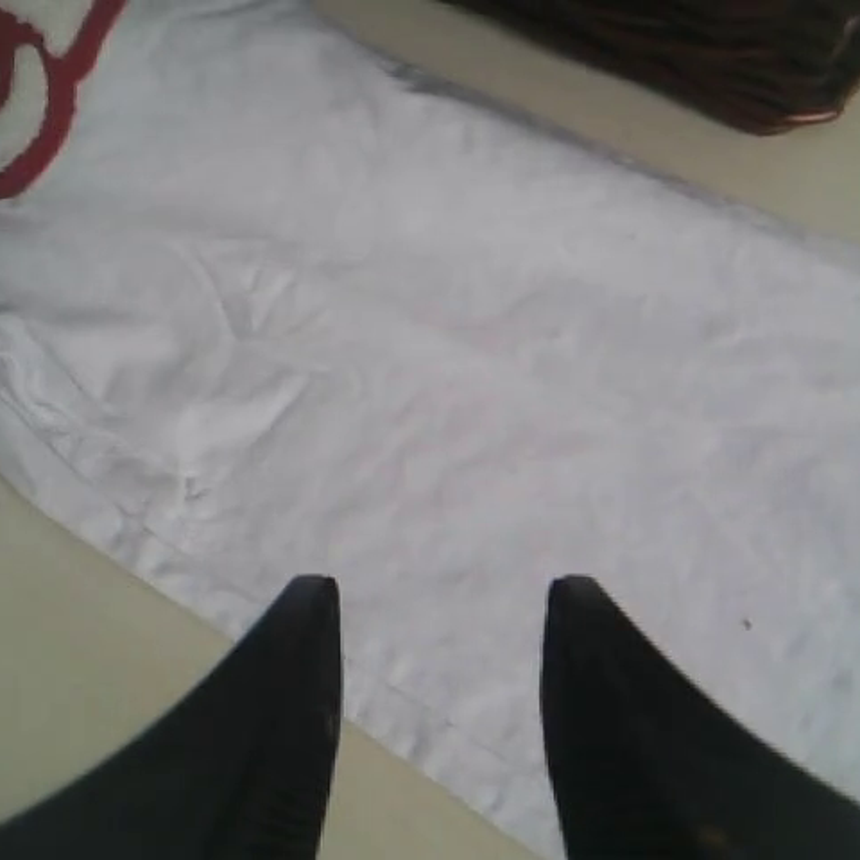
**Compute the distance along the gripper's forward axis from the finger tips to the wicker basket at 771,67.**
The forward distance from the fingertips along the approach axis to the wicker basket at 771,67 is 0.231 meters.

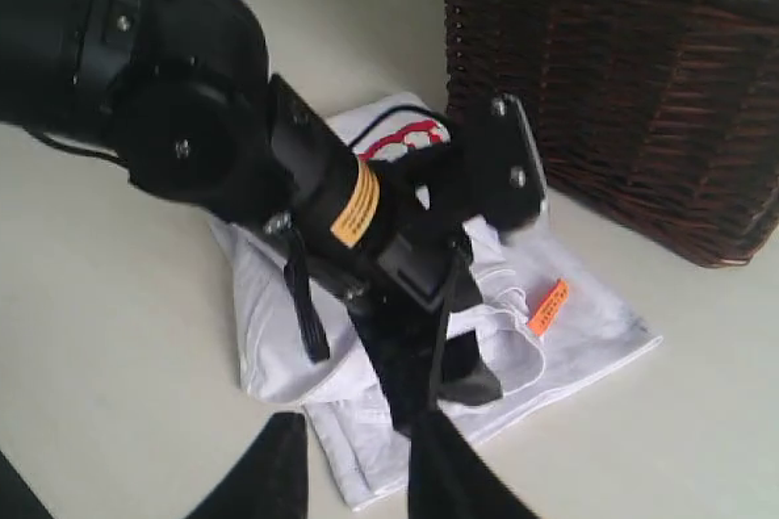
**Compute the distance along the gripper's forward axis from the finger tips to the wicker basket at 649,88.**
The forward distance from the fingertips along the approach axis to the wicker basket at 649,88 is 0.341 meters.

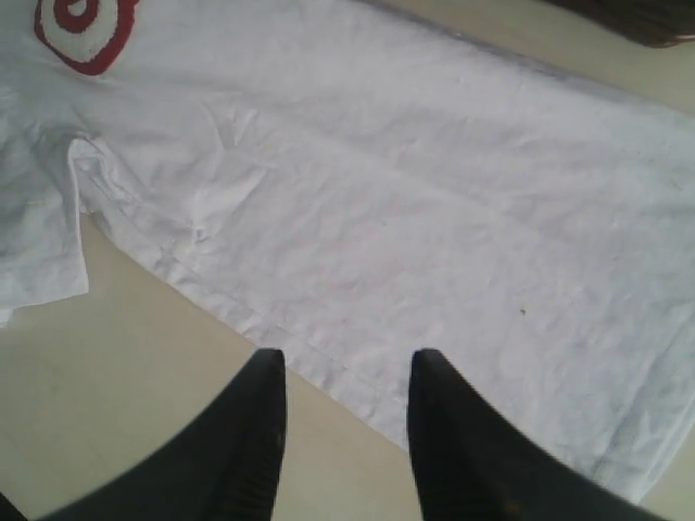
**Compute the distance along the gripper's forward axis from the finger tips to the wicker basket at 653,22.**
The forward distance from the fingertips along the approach axis to the wicker basket at 653,22 is 0.224 meters.

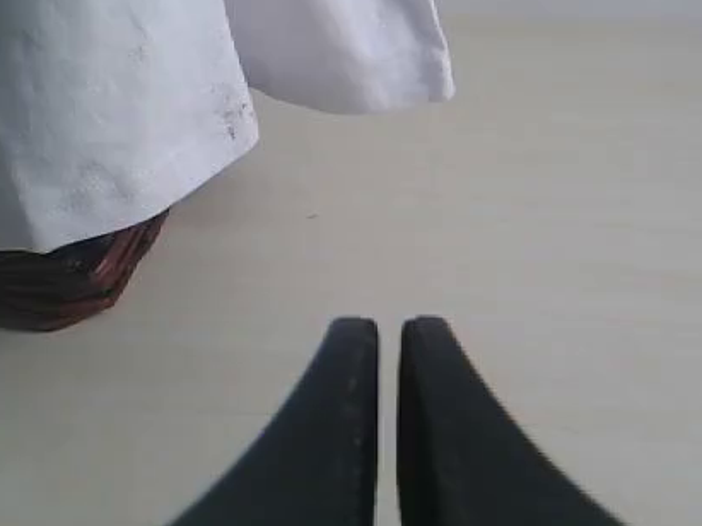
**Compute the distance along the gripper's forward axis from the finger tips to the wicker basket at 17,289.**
The forward distance from the fingertips along the approach axis to the wicker basket at 17,289 is 0.226 meters.

